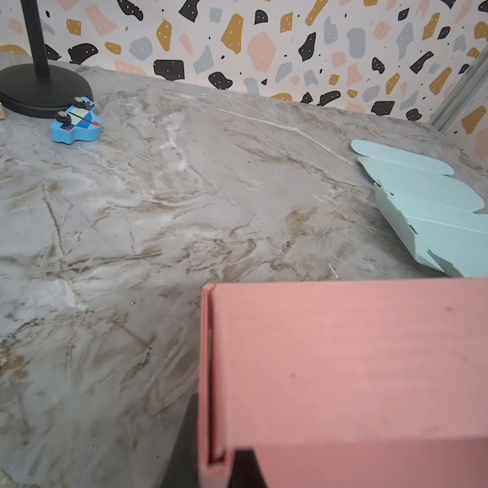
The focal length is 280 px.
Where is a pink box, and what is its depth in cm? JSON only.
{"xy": [447, 381], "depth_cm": 5.7}
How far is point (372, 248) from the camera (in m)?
0.332
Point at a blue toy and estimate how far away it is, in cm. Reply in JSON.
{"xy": [76, 125], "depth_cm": 32.1}
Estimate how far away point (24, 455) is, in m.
0.155
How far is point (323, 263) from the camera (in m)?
0.299
